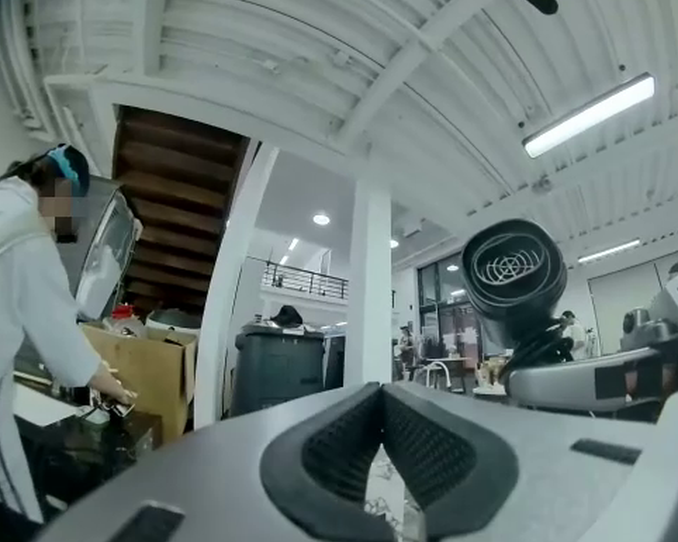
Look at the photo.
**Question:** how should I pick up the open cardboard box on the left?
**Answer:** Clear the person's hands first, then support it from underneath, since its contents stick out of the top and could spill.

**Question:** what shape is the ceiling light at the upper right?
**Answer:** It's a long, narrow rectangular bar.

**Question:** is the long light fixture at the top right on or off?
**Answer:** It's on and glowing white.

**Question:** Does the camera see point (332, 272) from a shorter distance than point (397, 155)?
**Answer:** Nope.

